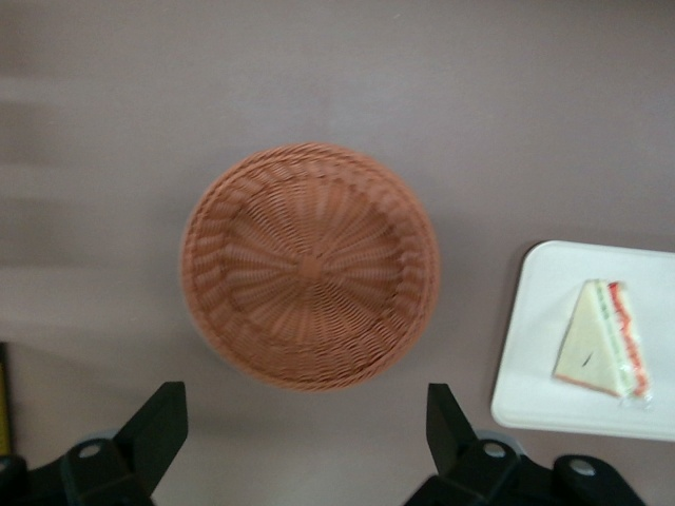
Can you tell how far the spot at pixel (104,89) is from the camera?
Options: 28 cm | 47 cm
47 cm
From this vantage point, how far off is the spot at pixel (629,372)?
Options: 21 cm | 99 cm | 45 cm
45 cm
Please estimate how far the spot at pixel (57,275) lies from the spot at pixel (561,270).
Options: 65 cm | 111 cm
65 cm
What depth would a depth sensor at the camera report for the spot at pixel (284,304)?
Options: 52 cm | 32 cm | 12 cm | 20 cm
52 cm
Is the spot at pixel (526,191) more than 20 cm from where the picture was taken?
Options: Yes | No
Yes
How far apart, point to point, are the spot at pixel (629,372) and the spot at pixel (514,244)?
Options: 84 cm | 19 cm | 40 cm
19 cm
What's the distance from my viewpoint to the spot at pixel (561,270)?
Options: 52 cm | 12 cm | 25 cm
52 cm
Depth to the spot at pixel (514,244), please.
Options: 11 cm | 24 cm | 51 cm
51 cm
